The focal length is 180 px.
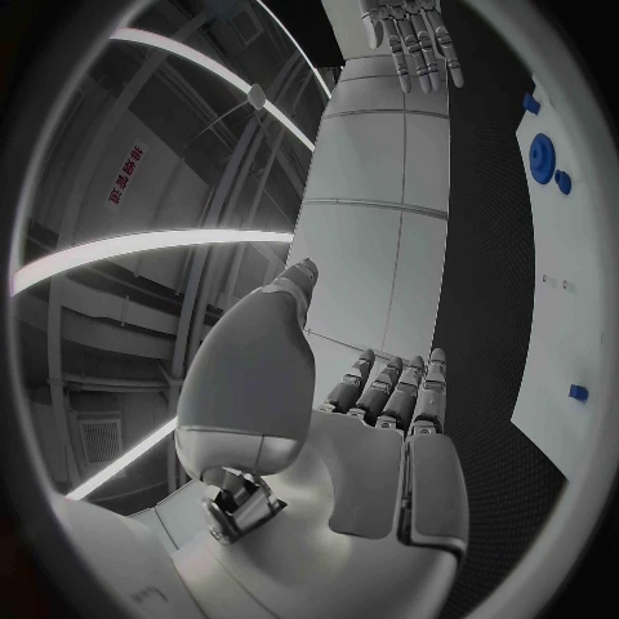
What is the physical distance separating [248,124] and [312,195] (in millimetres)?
1938

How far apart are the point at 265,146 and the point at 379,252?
259.2 cm

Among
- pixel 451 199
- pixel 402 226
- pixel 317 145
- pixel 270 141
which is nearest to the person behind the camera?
pixel 451 199

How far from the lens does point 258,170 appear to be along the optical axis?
2394 mm

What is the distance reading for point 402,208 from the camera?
3.560 ft

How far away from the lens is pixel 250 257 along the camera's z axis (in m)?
2.730

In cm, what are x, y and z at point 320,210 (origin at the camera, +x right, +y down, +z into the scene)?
(6.8, -68.6, 139.2)

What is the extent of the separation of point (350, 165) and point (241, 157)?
5.853ft

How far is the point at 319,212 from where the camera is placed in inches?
55.00

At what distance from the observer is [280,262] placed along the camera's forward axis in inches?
126.83

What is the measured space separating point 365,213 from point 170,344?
2704 mm

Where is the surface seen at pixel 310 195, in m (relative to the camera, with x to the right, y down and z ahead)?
(-0.021, -0.847, 1.460)

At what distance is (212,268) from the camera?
208.0 centimetres

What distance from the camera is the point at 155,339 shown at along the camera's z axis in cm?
178.0

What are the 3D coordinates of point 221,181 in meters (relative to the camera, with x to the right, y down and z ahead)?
(-1.224, -1.410, 1.933)

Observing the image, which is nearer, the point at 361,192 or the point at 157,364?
the point at 361,192

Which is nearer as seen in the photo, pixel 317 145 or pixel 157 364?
pixel 317 145

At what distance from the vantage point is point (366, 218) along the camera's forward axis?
1.205 metres

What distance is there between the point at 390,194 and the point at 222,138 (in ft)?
8.504

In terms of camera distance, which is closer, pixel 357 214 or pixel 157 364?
pixel 357 214

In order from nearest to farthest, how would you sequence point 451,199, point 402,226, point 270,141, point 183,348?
point 451,199
point 402,226
point 183,348
point 270,141

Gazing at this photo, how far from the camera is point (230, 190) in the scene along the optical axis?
217.4 cm

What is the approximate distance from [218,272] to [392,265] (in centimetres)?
233.6
